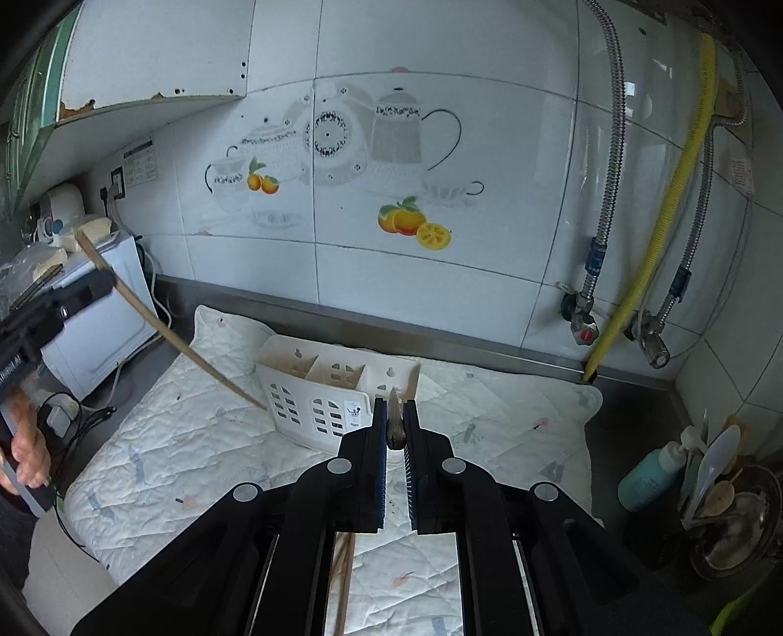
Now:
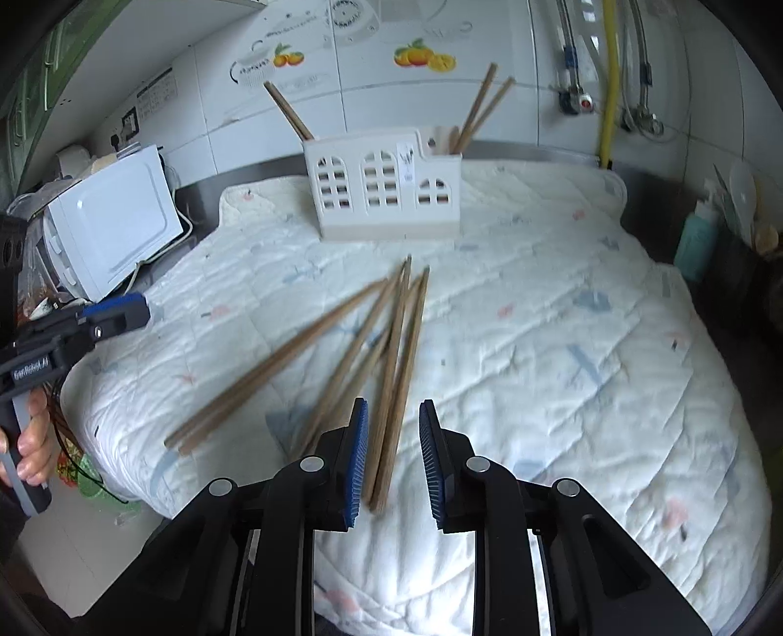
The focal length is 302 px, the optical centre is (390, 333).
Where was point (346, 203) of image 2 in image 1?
[297, 421]
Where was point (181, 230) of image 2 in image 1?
[161, 325]
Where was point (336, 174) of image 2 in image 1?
[287, 400]
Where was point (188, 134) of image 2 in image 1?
[168, 227]
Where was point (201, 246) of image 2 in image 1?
[174, 373]
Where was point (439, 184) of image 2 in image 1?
hidden
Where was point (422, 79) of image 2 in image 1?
[406, 253]
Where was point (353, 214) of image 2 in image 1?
[303, 430]
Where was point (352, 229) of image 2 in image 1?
[302, 438]
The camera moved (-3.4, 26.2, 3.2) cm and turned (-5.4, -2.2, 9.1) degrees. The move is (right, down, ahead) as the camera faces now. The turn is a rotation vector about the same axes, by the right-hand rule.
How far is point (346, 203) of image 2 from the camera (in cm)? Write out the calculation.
Match in image 1: (297, 421)
Lens distortion: too large to triangulate
Estimated depth ≈ 35.4 cm
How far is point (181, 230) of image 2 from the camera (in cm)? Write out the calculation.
Match in image 1: (161, 325)
Lens distortion: too large to triangulate
Estimated depth ≈ 56.3 cm
